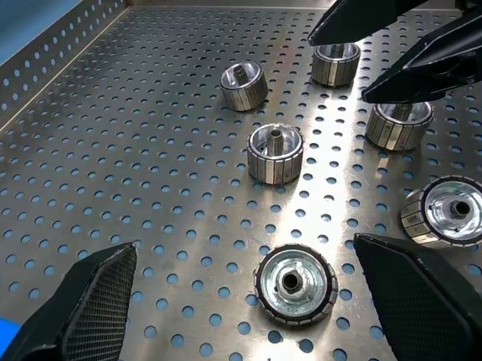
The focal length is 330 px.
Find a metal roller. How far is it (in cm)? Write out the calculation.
Position in the image: (441, 214)
Opposite edges: (441, 177), (441, 246)
Span in the image = 246 - 177 = 69 px
Physical span ≈ 3.7 cm
Distance = focal length · physical span / span in the image = 330 · 3.7 / 69 = 17.7 cm
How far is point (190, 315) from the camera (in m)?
0.176
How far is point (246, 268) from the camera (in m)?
0.188
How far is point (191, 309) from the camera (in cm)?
17.8
